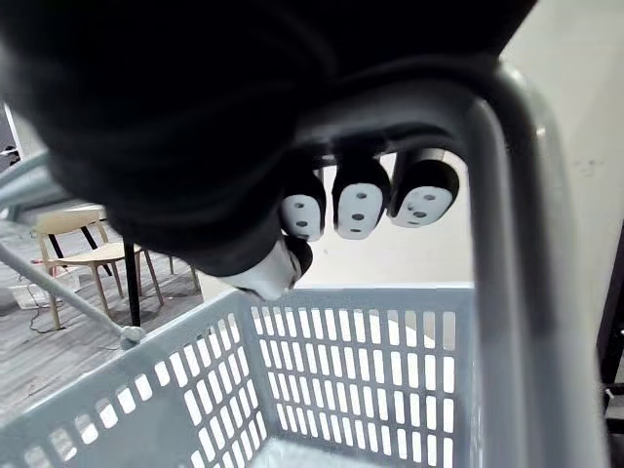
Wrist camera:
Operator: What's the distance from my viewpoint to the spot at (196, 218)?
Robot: About 6.8cm.
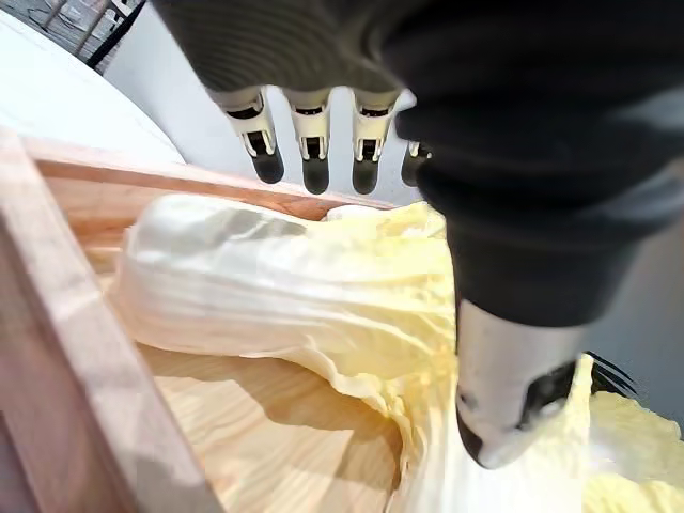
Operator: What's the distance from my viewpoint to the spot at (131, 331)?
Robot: About 14.2cm.
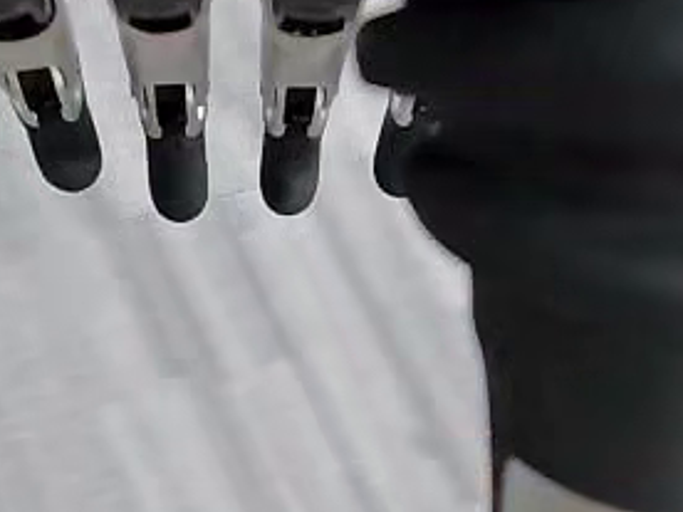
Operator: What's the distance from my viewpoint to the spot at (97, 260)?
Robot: About 71.3cm.
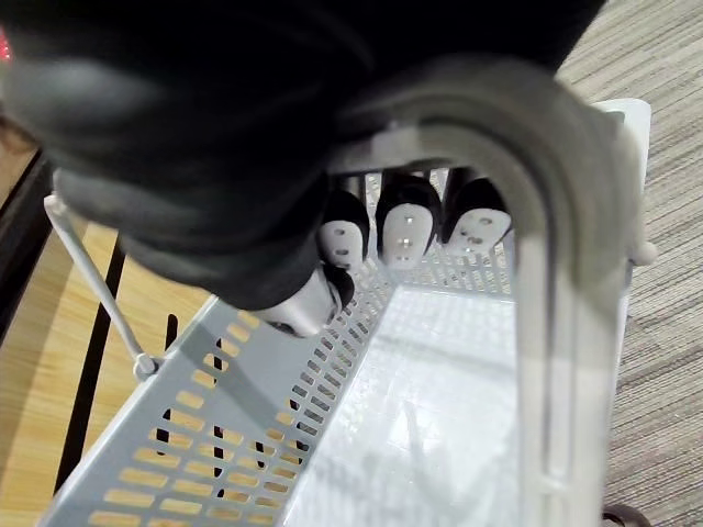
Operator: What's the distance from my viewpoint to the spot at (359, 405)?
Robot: About 33.3cm.
